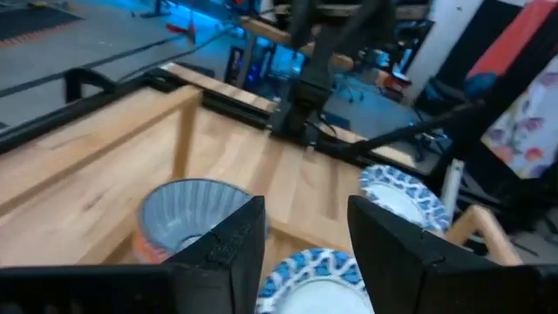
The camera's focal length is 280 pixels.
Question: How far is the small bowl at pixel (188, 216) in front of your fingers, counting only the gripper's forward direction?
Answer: Counting only the direction the gripper points, the small bowl at pixel (188, 216) is ahead of the jaw tips by 16.1 cm.

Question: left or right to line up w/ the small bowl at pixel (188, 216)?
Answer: For alignment with the small bowl at pixel (188, 216), the direction of travel is left.

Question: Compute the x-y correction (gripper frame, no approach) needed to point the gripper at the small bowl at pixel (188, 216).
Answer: In the gripper's own frame, pointing the fingers straight at the small bowl at pixel (188, 216) calls for a shift of 10.8 cm left and 10.2 cm down.

